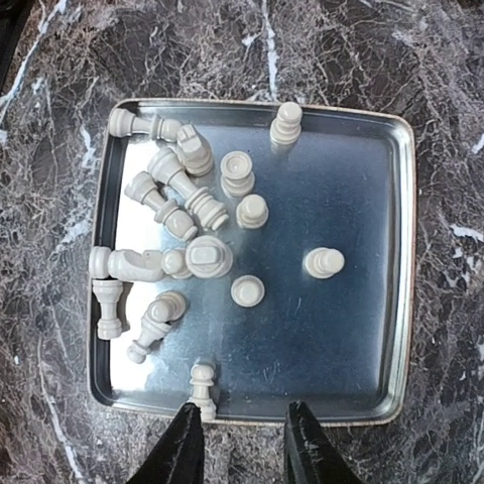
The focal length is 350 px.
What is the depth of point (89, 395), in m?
0.17
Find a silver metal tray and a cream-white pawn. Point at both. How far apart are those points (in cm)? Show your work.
Silver metal tray: pixel (325, 343), depth: about 17.3 cm
Cream-white pawn: pixel (167, 308), depth: about 15.2 cm
Offset across the image: about 8.0 cm
Depth offset = 17.3 - 15.2 = 2.1 cm
Straight-line distance = sqrt(offset across the image^2 + depth offset^2) = sqrt(8.0^2 + 2.1^2) = 8.3 cm
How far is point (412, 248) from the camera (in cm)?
16.7
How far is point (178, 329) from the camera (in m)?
0.17
